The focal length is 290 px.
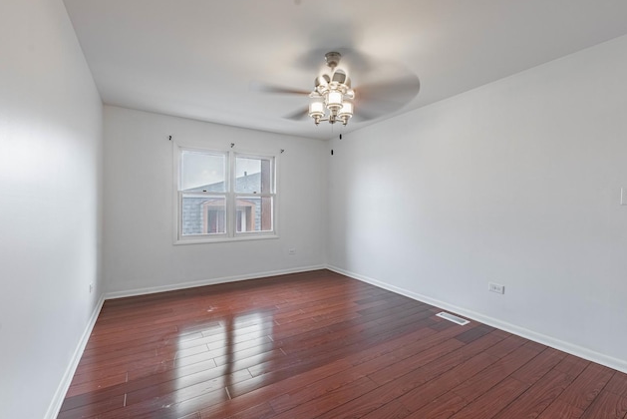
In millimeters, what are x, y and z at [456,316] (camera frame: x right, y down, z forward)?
(1599, 1202, 3211)

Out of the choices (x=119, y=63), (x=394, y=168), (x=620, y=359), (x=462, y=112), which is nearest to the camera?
(x=620, y=359)

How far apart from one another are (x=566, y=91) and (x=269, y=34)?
8.37 feet

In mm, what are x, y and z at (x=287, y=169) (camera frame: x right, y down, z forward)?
(-464, -725, 5141)

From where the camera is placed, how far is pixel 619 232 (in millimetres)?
2224

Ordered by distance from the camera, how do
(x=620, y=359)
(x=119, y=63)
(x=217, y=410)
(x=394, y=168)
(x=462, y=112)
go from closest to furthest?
(x=217, y=410) < (x=620, y=359) < (x=119, y=63) < (x=462, y=112) < (x=394, y=168)

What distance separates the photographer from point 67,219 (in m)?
2.02

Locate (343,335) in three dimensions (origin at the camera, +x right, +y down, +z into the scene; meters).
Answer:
(0.29, 1.22, 2.76)

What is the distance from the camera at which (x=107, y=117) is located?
12.2 feet

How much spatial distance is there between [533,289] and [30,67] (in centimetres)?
395

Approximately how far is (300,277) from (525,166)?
3.47 m

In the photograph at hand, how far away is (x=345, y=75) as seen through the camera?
2326mm

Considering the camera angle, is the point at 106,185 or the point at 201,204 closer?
the point at 106,185

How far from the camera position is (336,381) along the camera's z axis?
2051mm

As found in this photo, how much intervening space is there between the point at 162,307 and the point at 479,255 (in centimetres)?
371

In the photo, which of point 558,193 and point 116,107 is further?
point 116,107

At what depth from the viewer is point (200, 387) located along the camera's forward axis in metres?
1.98

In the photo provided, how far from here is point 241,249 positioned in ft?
15.5

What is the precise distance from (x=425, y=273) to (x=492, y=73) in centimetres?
236

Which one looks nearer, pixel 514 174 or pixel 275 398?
pixel 275 398

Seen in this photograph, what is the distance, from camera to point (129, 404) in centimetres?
181

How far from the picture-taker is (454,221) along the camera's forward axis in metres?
3.37

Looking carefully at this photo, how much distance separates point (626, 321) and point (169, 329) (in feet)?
12.8
